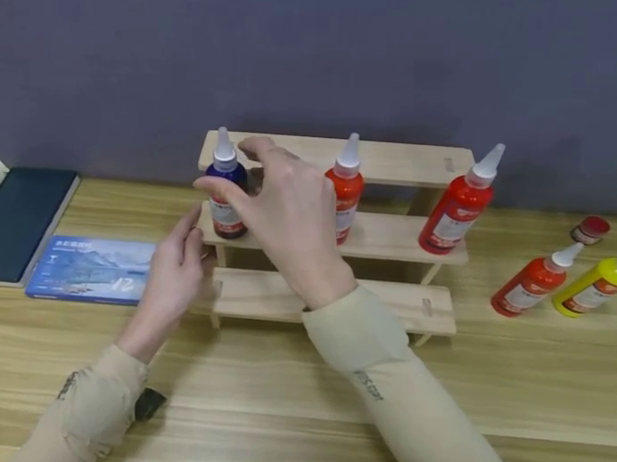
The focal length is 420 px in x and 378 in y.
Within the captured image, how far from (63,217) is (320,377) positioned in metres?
0.437

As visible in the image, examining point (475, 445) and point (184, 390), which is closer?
point (475, 445)

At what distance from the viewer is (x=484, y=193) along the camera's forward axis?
393 mm

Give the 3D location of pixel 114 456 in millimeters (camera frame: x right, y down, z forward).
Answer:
(-194, 252, 388)

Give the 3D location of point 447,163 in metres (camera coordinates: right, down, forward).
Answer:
(0.150, -0.081, 0.474)

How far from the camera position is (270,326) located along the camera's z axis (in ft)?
1.629

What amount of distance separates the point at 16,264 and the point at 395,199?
555 mm

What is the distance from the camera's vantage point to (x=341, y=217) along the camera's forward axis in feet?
1.336

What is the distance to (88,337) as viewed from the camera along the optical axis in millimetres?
458

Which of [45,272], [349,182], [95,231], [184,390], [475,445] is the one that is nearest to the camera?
[475,445]

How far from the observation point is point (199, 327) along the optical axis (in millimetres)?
487

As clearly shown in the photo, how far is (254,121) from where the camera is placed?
0.470 m

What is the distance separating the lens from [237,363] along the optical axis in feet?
1.534

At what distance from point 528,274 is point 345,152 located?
281mm

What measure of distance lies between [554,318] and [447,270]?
0.457 feet

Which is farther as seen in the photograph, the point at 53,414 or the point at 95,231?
the point at 95,231

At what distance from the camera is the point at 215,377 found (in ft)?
1.487

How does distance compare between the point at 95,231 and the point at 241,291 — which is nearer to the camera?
the point at 241,291

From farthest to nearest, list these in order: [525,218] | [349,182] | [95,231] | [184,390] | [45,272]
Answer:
[525,218], [95,231], [45,272], [184,390], [349,182]

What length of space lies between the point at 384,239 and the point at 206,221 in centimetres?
19.8

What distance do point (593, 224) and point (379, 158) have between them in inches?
14.40

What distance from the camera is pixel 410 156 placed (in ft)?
1.576

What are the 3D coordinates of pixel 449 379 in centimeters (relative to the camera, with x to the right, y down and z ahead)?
(15.8, 18.7, 47.8)
